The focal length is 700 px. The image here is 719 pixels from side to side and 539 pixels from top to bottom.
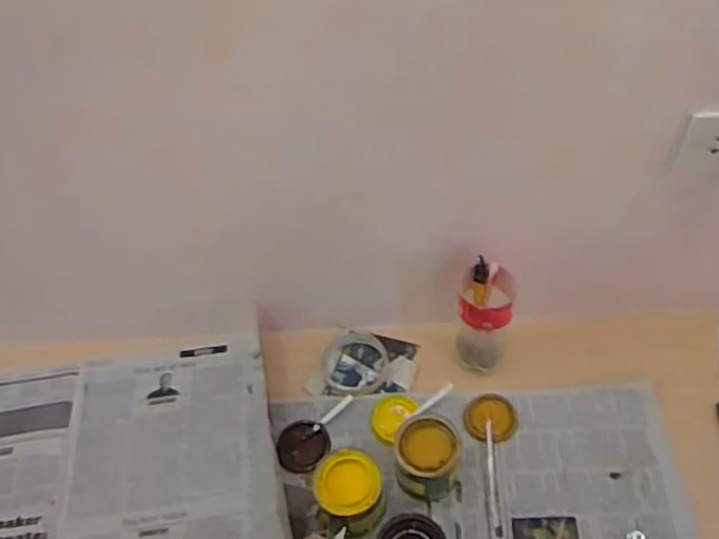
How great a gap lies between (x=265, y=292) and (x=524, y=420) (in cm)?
34.9

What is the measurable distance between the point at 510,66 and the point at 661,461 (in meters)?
0.49

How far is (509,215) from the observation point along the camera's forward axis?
0.79 metres

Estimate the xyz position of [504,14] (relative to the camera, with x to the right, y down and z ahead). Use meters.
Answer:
(0.129, -0.228, 0.620)

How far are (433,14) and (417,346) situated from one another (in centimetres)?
43.1

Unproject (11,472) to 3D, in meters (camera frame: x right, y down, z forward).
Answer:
(-0.404, 0.236, 0.837)

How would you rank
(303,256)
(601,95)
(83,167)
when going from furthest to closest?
(303,256)
(83,167)
(601,95)

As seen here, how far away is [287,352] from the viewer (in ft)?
2.95

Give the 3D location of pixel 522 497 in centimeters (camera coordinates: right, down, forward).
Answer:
(18.2, 25.5, 77.1)

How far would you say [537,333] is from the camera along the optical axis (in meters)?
0.85

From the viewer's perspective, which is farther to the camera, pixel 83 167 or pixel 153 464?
pixel 153 464

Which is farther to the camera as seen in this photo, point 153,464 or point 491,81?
point 153,464

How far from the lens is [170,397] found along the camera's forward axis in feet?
2.93

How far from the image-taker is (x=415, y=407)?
2.784 feet

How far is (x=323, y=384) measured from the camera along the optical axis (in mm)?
877

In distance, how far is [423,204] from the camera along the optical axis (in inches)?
31.49

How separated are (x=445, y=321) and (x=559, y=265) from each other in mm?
161

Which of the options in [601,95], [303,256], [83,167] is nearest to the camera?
[601,95]

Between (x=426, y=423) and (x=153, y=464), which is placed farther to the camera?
(x=153, y=464)

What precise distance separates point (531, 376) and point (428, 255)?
202 mm

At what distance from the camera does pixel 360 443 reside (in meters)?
0.83

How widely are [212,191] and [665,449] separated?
600 millimetres

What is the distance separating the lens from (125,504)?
817mm
